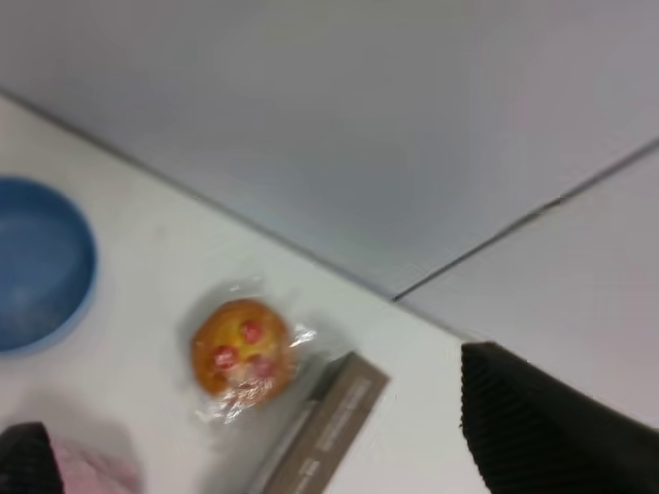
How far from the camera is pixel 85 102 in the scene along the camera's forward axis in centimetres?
44.9

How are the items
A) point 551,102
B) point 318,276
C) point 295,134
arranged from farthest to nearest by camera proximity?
point 318,276
point 295,134
point 551,102

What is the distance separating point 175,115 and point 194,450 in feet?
0.750

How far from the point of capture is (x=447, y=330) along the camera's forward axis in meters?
0.511

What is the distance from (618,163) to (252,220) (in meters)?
0.293

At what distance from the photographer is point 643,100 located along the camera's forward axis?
231mm

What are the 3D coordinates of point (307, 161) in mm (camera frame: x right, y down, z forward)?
(-15, -53, 381)

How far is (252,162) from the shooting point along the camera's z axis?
1.361ft

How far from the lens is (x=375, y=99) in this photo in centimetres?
29.6

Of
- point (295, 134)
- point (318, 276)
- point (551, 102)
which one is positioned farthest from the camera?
point (318, 276)

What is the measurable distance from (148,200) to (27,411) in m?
0.170

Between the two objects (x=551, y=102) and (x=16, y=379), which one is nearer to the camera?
(x=551, y=102)

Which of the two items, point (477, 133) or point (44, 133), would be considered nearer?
point (477, 133)

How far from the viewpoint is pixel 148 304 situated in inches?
18.22

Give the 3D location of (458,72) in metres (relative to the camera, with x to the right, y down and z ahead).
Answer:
(0.052, -0.072, 0.258)

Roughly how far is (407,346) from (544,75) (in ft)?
0.955

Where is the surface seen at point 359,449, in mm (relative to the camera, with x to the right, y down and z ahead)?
(21, 147, 461)

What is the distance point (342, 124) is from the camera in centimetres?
32.8

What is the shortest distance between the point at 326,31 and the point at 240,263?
0.252m

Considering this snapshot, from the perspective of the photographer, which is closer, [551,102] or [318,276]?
[551,102]

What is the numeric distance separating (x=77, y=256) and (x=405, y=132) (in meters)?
0.258

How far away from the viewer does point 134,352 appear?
0.452 m

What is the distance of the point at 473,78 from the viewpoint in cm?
25.8
